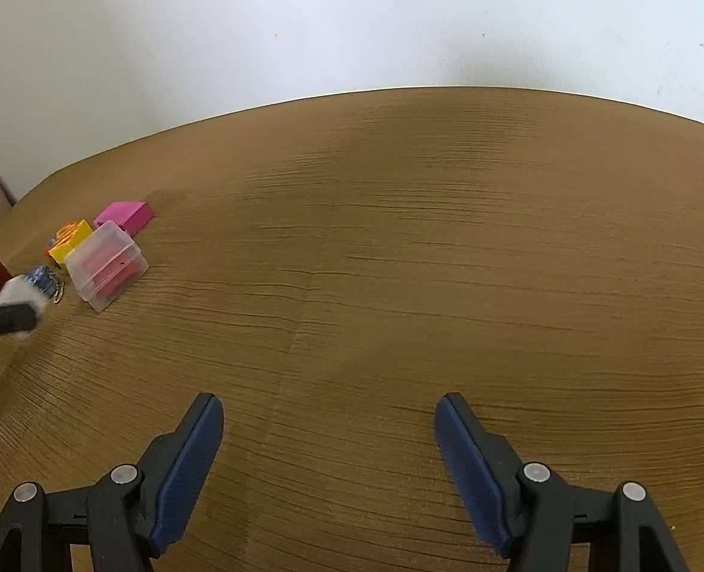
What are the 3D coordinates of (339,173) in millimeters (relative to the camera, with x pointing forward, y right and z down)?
(262, -8, -82)

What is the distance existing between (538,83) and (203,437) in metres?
0.422

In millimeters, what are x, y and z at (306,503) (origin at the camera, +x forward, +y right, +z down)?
(111, -15, 75)

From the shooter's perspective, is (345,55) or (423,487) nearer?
(423,487)

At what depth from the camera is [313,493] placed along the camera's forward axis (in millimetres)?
114

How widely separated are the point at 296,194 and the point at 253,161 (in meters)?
0.090

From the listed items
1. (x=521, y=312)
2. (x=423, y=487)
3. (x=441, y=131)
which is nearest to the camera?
(x=423, y=487)

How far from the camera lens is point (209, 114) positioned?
0.453m

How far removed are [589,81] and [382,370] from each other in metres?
0.382

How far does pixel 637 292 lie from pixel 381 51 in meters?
0.352

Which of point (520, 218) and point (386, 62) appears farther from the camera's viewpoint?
point (386, 62)

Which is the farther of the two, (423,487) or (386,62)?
(386,62)

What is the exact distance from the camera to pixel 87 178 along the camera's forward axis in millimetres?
470

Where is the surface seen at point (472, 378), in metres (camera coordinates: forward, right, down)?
(0.133, 0.046, 0.035)

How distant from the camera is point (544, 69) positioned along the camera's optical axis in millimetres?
304

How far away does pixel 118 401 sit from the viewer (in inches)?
6.20

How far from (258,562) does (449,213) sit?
194 millimetres

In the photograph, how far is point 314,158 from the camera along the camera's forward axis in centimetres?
28.8

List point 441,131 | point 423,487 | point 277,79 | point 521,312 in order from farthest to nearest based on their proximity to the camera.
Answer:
1. point 277,79
2. point 441,131
3. point 521,312
4. point 423,487

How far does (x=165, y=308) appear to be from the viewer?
200 mm

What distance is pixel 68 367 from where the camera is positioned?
18.2 centimetres

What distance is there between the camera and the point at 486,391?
0.128 meters

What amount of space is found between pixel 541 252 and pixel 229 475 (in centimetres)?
17.4
